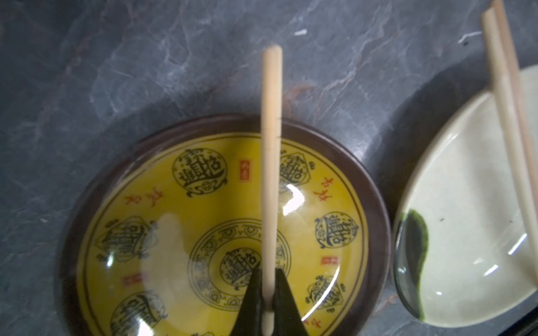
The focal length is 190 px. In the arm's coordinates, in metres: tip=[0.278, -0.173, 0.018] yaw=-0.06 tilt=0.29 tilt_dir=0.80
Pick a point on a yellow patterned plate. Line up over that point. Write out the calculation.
Yellow patterned plate: pixel (174, 233)
Where the gripper would land: (264, 265)
Gap right in the picture: about -0.042 m
Gap up in the picture: about 0.023 m
Picture right, in the arm's axes = (cos(yaw), sin(yaw)) = (cos(-0.06), sin(-0.06)) = (0.998, -0.060)
Picture up, in the arm's axes = (-sin(yaw), cos(yaw)) = (0.060, 0.998)
Move = gap right * picture right + gap up * picture up = -0.042 * (0.998, -0.060) + 0.023 * (0.060, 0.998) = (-0.041, 0.025) m
New position = tip + move = (0.278, -0.173) + (-0.041, 0.025) = (0.237, -0.148) m
Distance to move = sqrt((-0.041)^2 + 0.025^2) = 0.048 m
Lined up to begin with (within 0.02 m)? 0.048 >= 0.02, so no
